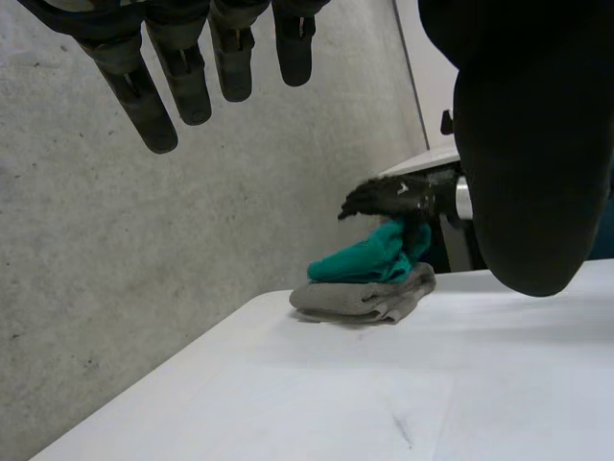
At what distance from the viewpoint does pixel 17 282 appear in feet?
1.800

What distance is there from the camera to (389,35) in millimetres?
2275

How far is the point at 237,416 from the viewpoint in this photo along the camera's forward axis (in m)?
0.472

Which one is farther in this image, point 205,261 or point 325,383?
point 205,261

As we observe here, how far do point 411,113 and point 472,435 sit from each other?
2369 millimetres

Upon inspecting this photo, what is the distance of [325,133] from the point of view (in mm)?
1422

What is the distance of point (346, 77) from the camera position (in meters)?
1.658

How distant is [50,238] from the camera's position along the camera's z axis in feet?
1.946

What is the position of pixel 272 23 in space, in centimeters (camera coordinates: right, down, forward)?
(-11.5, -69.1, 123.0)

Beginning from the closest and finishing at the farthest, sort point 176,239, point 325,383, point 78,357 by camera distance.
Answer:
point 325,383 → point 78,357 → point 176,239

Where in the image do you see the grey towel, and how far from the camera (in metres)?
[355, 301], 0.589 metres

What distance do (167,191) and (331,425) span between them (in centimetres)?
58.4

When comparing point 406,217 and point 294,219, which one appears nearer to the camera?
point 406,217

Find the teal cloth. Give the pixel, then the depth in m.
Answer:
(365, 260), 0.610 m

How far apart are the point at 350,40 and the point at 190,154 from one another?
1.237 metres

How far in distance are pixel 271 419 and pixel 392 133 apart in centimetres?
186.9

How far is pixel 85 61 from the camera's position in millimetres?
684

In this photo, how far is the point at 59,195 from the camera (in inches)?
24.14

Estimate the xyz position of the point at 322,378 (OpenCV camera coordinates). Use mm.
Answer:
(20, 192, 498)
